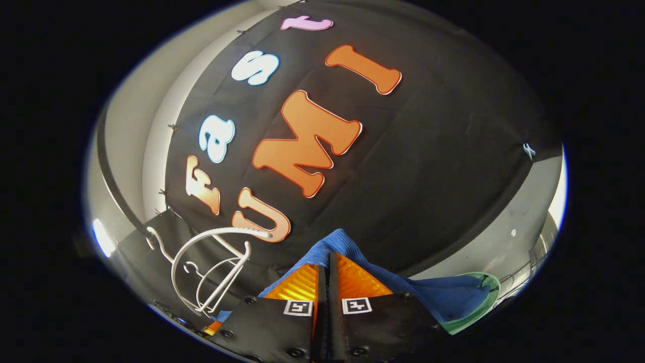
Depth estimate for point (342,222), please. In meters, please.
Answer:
0.697 meters.
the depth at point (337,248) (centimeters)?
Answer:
15.2 centimeters.
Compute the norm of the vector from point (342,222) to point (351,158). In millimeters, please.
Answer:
322 millimeters.
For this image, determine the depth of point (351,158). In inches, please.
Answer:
23.3 inches.
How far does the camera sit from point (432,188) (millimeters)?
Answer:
598 millimeters.
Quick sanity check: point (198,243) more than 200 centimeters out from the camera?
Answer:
No.
